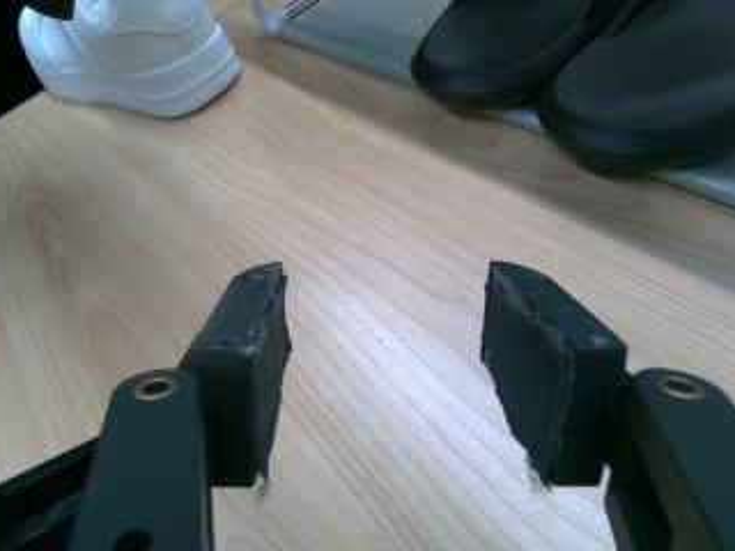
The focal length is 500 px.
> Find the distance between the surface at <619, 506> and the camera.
Roughly 7.0 centimetres
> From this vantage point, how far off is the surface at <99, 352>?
Roughly 25.3 centimetres
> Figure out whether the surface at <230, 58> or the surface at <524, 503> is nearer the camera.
The surface at <524, 503>
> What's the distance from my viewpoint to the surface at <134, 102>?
Roughly 38.0 centimetres
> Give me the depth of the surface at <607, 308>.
Roughly 20.5 centimetres
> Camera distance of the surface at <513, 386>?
Roughly 9.0 centimetres
